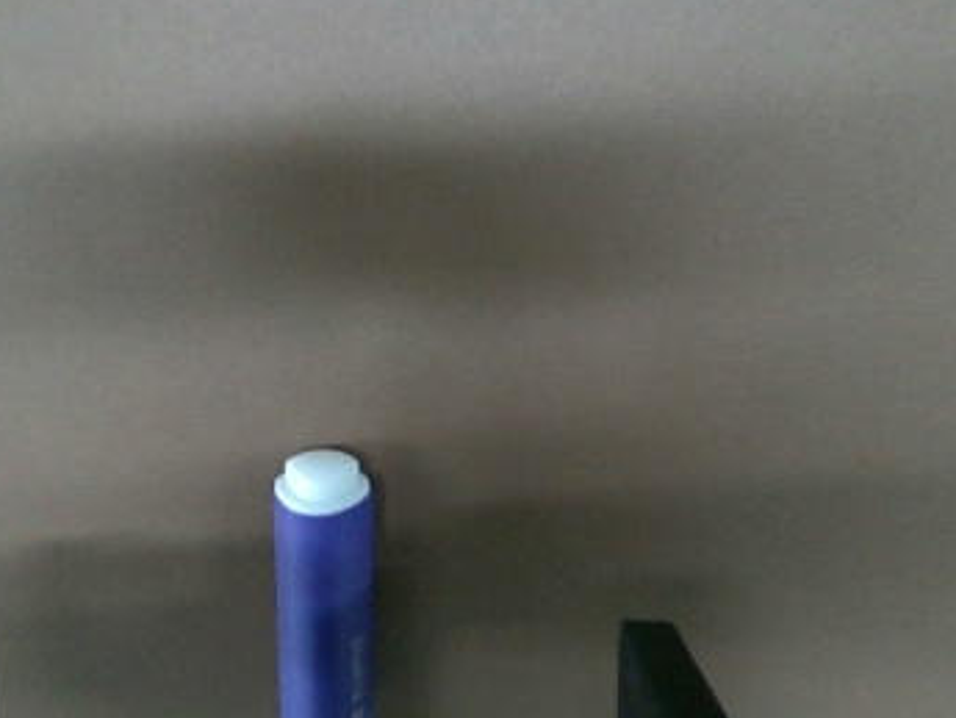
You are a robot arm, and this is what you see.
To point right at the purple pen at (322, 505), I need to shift 0 cm to the right and 2 cm up.
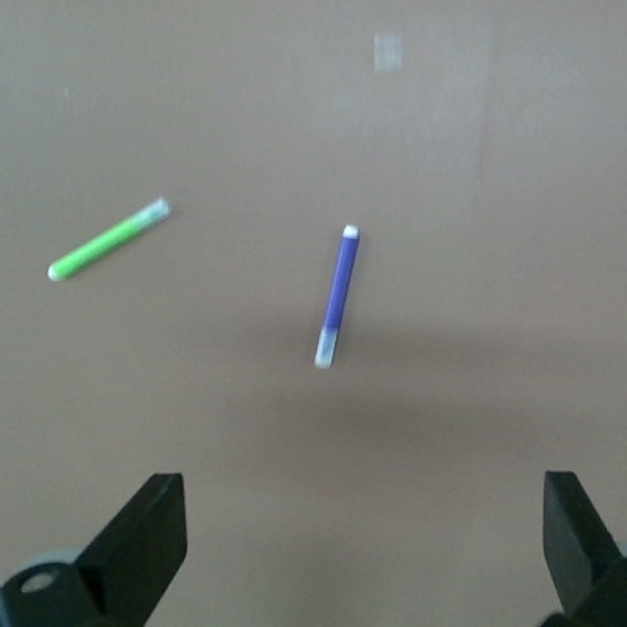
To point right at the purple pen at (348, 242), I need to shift 4 cm to the left and 4 cm up.
